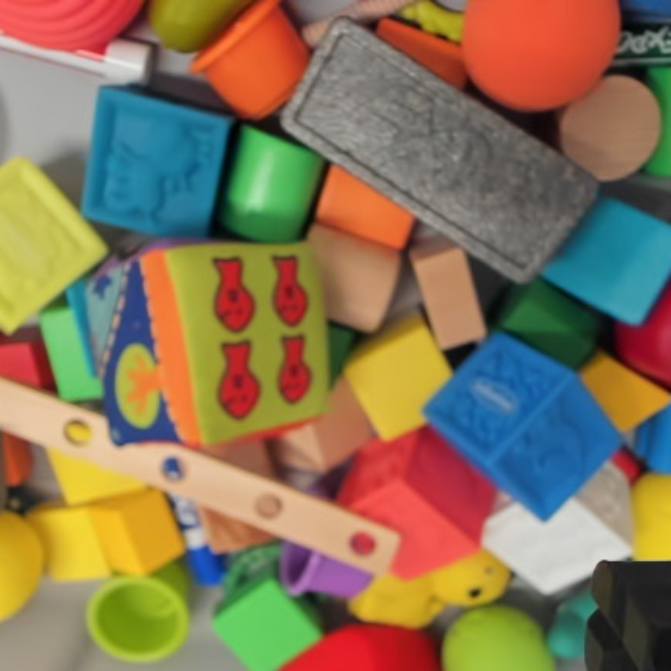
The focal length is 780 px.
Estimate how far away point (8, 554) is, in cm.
40.3
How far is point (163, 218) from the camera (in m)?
0.341
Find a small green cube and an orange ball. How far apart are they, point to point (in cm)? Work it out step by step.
Small green cube: pixel (266, 623), depth ≈ 43.5 cm
Orange ball: pixel (541, 50), depth ≈ 29.6 cm
Difference across the image ≈ 28.3 cm
Depth difference = 43.5 - 29.6 = 13.9 cm
Distance = sqrt(difference across the image^2 + depth difference^2) = sqrt(28.3^2 + 13.9^2) = 31.5 cm
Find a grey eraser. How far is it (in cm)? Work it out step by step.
Location: (439, 144)
Edge pixels: (308, 66), (565, 237)
Size in the image = sqrt((565 - 308)^2 + (237 - 66)^2) = 309 px
Real size ≈ 12.7 cm
Distance = focal length * real size / size in the image = 780 * 12.7 / 309 = 32.1 cm
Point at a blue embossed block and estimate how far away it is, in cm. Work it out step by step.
Location: (523, 418)
Edge pixels: (464, 362), (587, 479)
Size in the image = sqrt((587 - 464)^2 + (479 - 362)^2) = 170 px
Real size ≈ 7.6 cm
Distance = focal length * real size / size in the image = 780 * 7.6 / 170 = 34.9 cm
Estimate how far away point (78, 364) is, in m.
0.374
